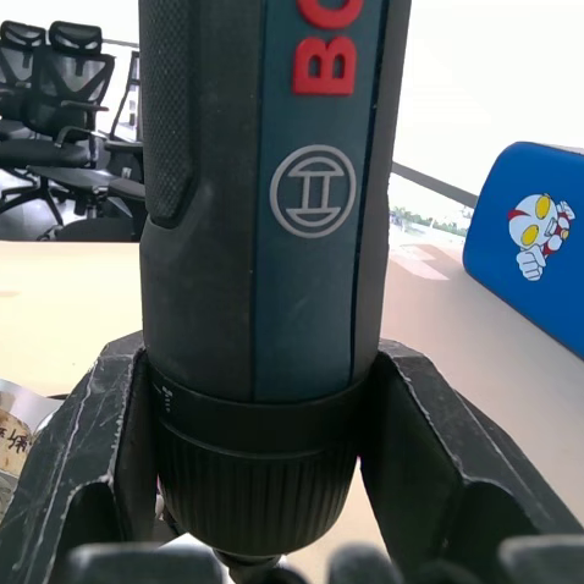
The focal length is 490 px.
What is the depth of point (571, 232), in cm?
52.0
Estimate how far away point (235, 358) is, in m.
0.066
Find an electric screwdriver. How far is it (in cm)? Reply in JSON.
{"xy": [273, 94], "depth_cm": 5.7}
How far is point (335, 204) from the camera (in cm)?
6.2
